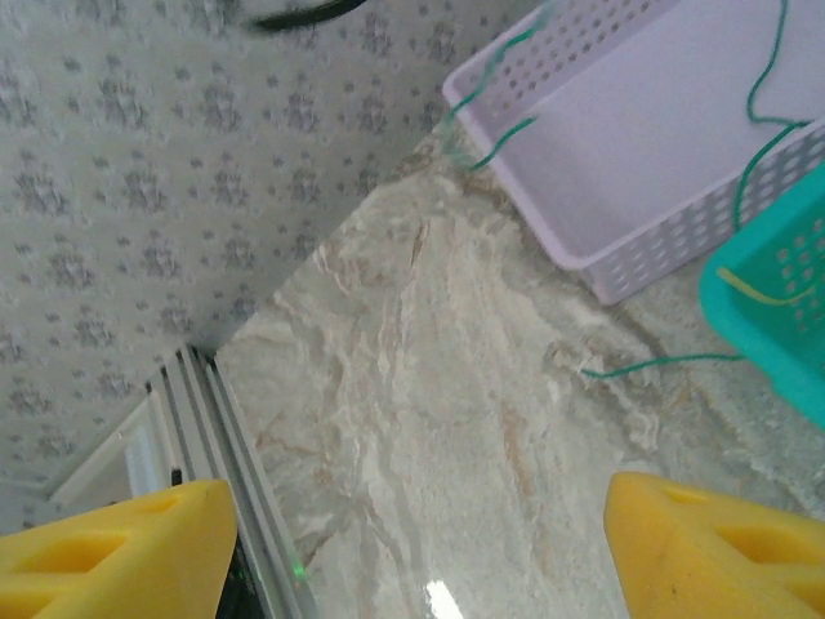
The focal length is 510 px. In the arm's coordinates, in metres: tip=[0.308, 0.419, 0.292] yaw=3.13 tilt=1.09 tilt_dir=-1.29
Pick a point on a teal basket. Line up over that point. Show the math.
Teal basket: at (775, 254)
Spot straight below the gripper: (647, 584)
Error right in the picture ~ 0.108 m
Error up in the picture ~ 0.133 m
Picture right, in the arm's axes = (cos(yaw), sin(yaw)) = (cos(3.13), sin(3.13)) = (-1.000, 0.012)
Picture up, in the arm's axes = (-sin(yaw), cos(yaw)) = (-0.012, -1.000)
Move = error right * picture right + error up * picture up = 0.108 * (-1.000, 0.012) + 0.133 * (-0.012, -1.000) = (-0.110, -0.132) m
Goal = tip + move = (0.308, 0.419) + (-0.110, -0.132) = (0.198, 0.287) m
Distance to move = sqrt((-0.110)**2 + (-0.132)**2) = 0.172 m
Lined up already (within 0.02 m)? 0.172 >= 0.02, so no
